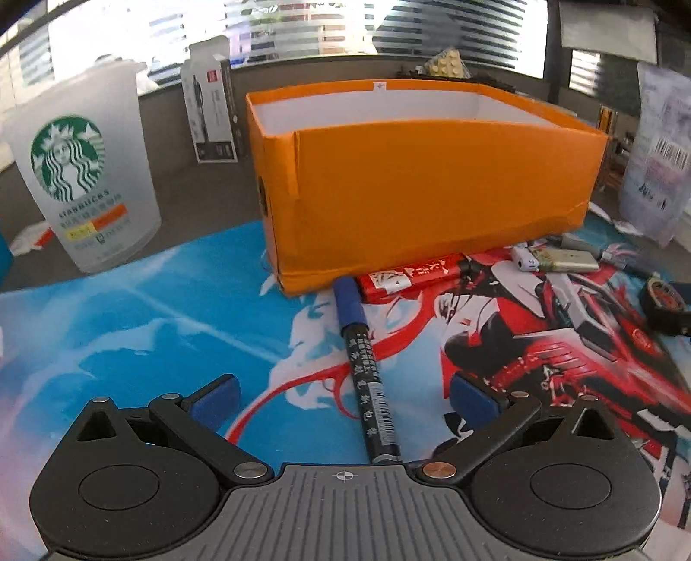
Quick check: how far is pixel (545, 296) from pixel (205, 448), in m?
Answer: 0.220 m.
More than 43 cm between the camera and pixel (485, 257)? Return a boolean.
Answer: False
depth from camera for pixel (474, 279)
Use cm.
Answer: 21.1 cm.
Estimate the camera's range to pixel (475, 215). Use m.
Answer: 0.198 m.
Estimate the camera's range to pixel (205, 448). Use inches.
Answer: 2.5 in.
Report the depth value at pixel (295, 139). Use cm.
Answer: 13.8 cm.
